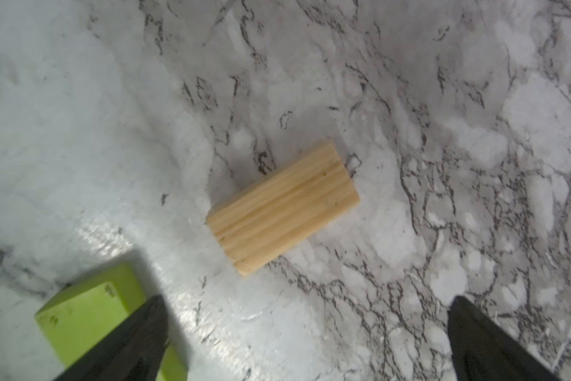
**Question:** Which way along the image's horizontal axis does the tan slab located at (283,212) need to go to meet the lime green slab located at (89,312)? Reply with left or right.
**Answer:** left

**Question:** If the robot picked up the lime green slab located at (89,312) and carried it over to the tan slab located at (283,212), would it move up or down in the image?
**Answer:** up

